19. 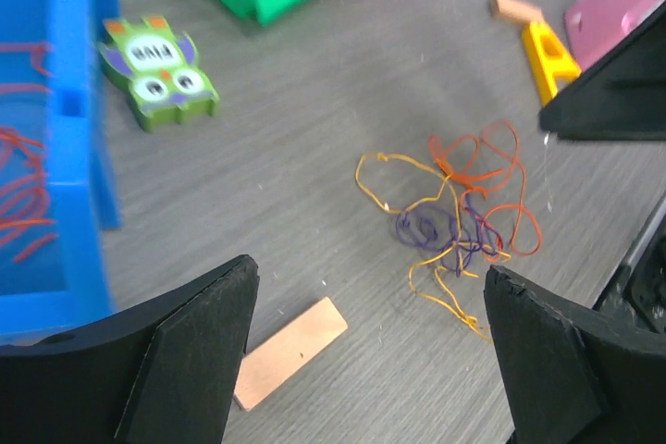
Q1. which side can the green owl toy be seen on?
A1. left

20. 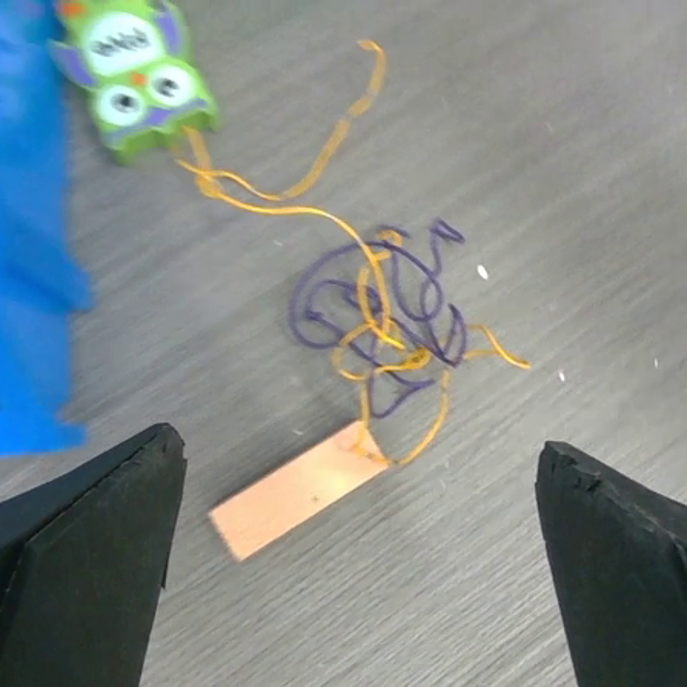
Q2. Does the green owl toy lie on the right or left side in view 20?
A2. left

